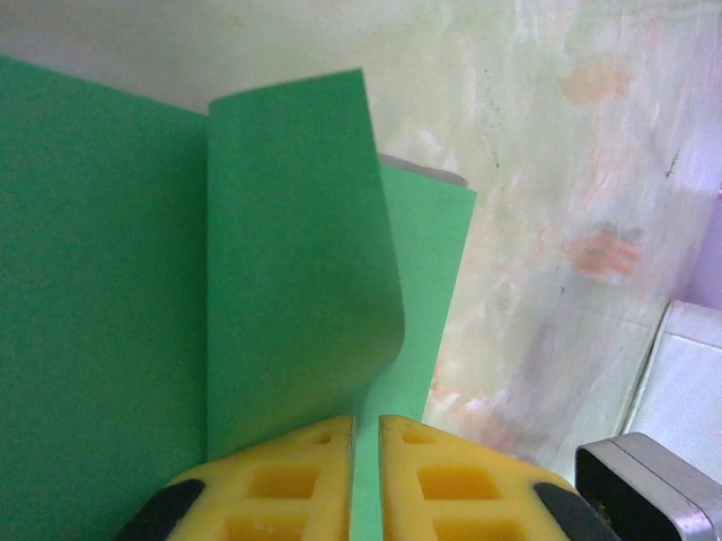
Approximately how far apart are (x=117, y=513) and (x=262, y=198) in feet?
0.159

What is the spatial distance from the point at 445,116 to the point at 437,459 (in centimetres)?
6.8

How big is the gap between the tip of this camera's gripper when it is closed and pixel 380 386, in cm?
0.7

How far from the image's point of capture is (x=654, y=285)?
1.205 ft

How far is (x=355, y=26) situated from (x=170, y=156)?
3.8 centimetres

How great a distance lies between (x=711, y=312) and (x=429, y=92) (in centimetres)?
49.5

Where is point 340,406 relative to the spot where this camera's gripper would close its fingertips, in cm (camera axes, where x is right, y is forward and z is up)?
(-0.5, -0.6, 0.2)

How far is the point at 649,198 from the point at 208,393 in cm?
28.8

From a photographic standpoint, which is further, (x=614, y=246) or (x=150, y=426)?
(x=614, y=246)

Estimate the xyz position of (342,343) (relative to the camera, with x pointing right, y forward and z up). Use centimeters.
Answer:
(-0.3, 7.8, -1.3)

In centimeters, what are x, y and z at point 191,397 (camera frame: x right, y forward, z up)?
(-2.5, 6.6, -1.9)

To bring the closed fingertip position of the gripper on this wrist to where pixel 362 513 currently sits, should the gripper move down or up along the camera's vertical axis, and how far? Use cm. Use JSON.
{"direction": "down", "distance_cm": 3.0}

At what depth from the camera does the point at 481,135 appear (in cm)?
10.8

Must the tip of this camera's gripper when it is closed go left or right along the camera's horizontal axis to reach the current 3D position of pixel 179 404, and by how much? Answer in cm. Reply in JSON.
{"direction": "left", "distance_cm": 2.8}

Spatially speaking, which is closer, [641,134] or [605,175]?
[605,175]

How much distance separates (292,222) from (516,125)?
0.083 meters

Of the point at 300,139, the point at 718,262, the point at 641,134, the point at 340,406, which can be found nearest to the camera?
the point at 300,139

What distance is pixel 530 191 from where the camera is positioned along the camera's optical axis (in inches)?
5.37

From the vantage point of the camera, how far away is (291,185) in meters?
0.061

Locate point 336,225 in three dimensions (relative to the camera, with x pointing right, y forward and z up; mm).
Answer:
(-4, 67, 7)

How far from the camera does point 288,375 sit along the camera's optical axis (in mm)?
74

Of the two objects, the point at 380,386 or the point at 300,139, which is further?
the point at 380,386

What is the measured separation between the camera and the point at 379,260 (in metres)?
0.075

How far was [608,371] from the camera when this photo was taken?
12.17 inches

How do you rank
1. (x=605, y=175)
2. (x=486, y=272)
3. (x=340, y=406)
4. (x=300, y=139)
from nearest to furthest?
(x=300, y=139) → (x=340, y=406) → (x=486, y=272) → (x=605, y=175)

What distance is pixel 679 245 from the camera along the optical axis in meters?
0.420

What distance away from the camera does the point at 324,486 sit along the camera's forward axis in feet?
0.205
